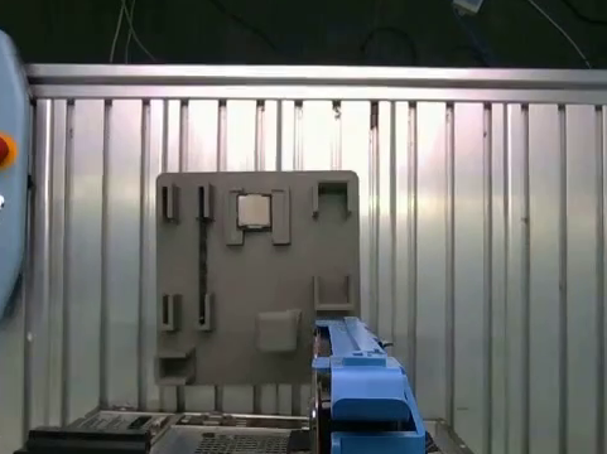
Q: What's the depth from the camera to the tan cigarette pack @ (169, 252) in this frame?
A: not in view
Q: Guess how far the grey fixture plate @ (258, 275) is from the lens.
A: about 0.512 metres
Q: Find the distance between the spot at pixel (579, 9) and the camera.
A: about 1.406 metres
